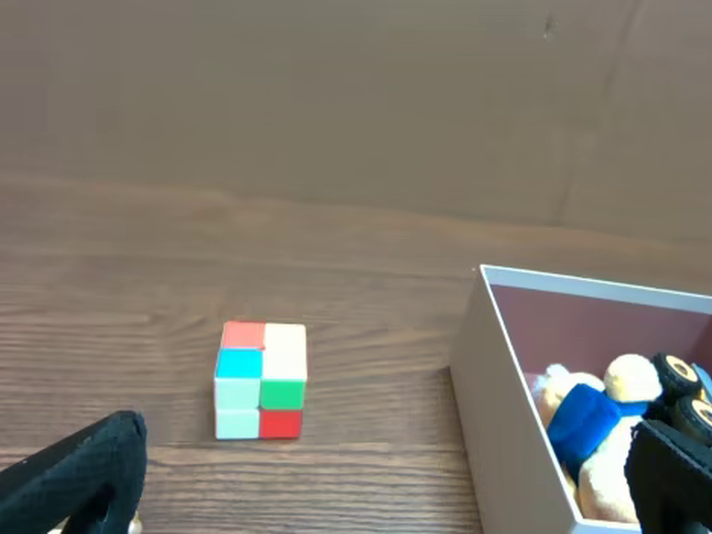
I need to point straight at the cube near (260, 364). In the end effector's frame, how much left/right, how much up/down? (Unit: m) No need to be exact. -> 0.07 to the left, 0.10 down
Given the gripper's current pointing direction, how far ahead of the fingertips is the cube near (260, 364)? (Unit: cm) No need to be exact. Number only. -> 15
